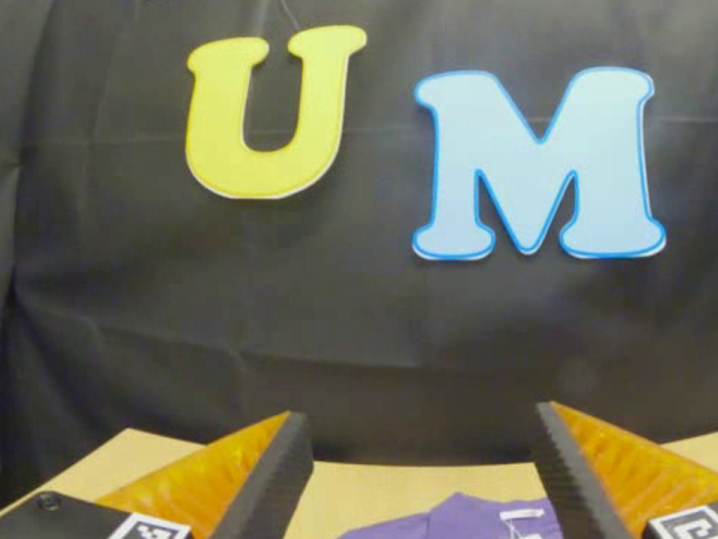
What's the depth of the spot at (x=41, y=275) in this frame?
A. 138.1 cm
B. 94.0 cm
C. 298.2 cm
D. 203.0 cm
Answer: B.
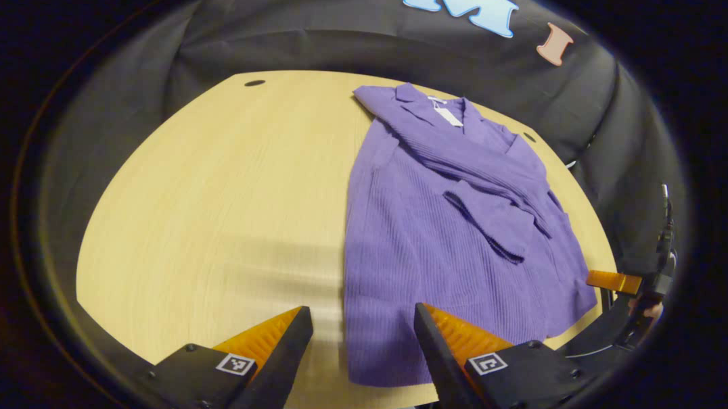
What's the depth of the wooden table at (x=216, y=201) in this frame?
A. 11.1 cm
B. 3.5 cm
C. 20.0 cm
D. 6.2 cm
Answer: C.
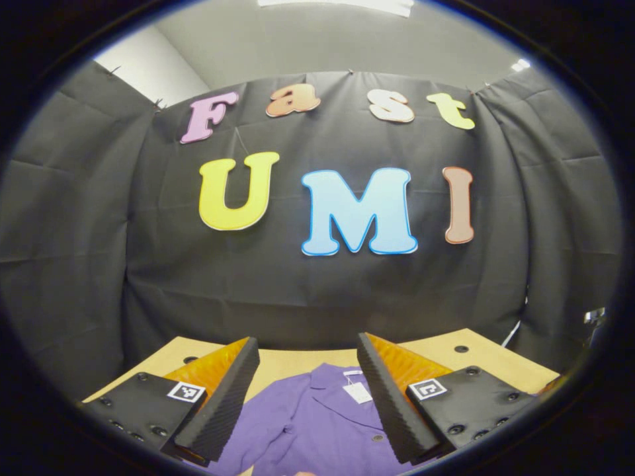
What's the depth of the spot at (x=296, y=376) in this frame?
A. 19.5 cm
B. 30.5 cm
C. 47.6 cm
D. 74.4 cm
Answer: C.
